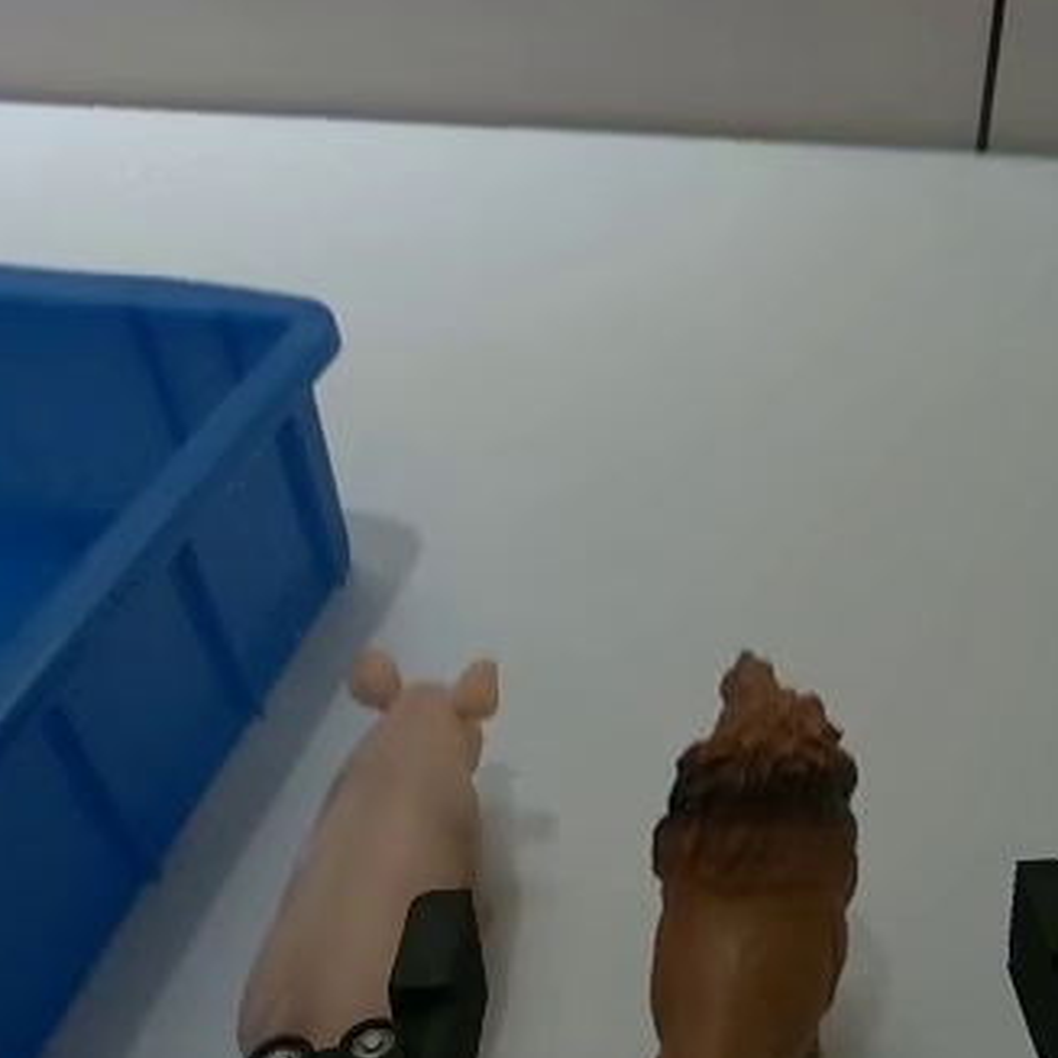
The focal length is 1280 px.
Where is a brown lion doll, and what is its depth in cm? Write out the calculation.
Pixel: (755, 859)
Endpoints: (660, 914), (846, 933)
Size in the image = √((846 − 660)² + (933 − 914)²) = 187 px
Actual size ≈ 2.9 cm
Depth = focal length × actual size ÷ size in the image = 1280 × 2.9 ÷ 187 = 19.9 cm
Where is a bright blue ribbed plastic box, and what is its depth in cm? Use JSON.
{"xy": [14, 545], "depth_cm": 34.4}
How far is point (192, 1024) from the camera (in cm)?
24.2
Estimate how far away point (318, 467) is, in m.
0.305
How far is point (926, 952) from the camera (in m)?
0.250
